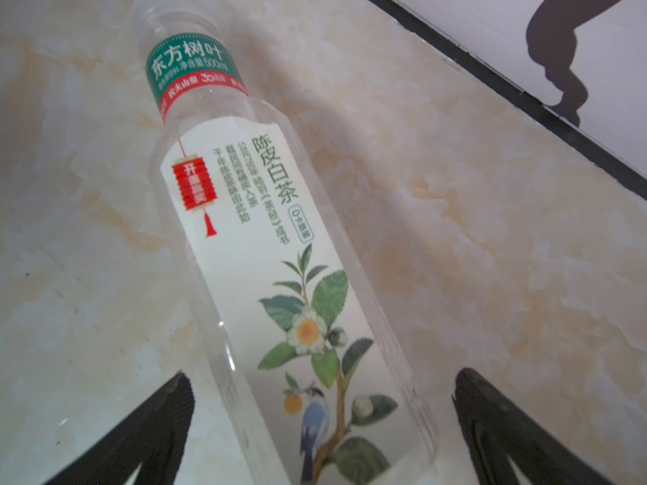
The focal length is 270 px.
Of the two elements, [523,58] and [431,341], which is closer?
[431,341]

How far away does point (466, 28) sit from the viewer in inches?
8.00

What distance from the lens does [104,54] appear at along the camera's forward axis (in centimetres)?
16.1

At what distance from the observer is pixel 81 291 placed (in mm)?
135

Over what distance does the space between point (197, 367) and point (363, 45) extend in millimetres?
211

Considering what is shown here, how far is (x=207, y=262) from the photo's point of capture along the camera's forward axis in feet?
0.282

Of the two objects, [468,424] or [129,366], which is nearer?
[468,424]

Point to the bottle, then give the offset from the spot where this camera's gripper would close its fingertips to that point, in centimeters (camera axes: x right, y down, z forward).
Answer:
(273, 272), offset (-1.4, -3.7, -0.9)

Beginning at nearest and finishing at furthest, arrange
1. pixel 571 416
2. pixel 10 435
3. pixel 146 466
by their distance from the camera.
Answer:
pixel 146 466 < pixel 10 435 < pixel 571 416

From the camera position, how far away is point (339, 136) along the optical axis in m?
0.167

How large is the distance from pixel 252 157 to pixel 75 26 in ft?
0.575

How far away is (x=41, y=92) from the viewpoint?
0.499 ft

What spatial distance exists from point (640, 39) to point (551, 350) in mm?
186

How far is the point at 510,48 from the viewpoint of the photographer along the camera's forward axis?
19.8cm

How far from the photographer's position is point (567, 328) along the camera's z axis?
0.518 feet

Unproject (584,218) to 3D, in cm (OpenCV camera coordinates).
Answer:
(16.7, -1.5, 17.4)

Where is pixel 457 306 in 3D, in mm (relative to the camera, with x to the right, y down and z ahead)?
(74, 33, 154)

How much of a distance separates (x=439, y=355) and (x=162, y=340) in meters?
0.141
